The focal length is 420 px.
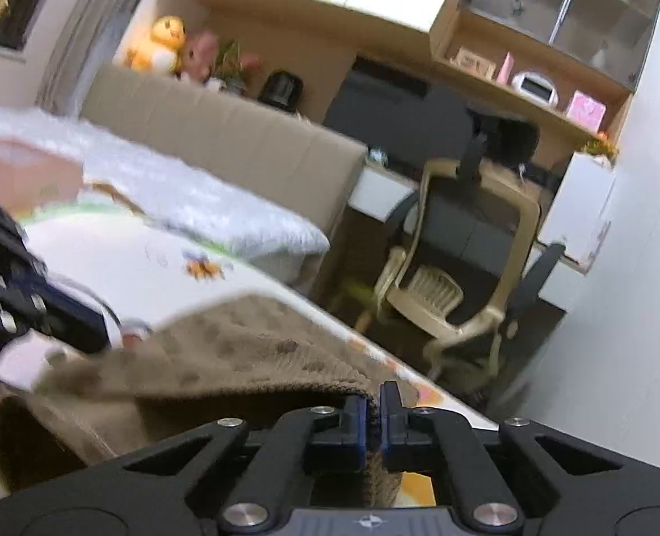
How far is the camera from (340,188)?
58.10 inches

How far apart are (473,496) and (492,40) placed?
7.198 ft

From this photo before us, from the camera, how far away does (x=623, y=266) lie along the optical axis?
1.068 meters

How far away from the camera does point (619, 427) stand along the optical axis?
72.6 centimetres

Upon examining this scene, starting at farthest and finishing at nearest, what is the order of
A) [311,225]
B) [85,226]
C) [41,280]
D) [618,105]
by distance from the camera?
1. [618,105]
2. [311,225]
3. [85,226]
4. [41,280]

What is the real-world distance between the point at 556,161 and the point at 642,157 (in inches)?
22.79

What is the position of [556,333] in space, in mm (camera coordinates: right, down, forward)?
(850, 242, 1411)

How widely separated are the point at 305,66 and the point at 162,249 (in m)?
1.729

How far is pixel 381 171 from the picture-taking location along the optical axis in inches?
59.72

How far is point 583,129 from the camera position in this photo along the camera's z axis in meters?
1.547

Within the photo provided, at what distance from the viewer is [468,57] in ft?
5.818

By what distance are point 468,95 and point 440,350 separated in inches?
51.23

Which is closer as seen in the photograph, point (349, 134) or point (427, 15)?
point (427, 15)

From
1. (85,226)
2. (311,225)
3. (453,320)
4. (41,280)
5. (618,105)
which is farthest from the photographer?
(618,105)

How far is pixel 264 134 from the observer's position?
1515mm

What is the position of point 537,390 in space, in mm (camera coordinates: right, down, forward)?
(739, 438, 1340)

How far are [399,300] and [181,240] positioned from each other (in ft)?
2.793

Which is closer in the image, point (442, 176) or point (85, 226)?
point (85, 226)

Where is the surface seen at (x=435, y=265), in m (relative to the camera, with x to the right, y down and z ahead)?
(0.344, -0.009, 1.352)

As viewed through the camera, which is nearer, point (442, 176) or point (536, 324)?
point (442, 176)

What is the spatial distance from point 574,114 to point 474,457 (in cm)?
202.7

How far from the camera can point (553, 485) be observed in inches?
2.16

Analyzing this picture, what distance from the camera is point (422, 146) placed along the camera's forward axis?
5.649ft
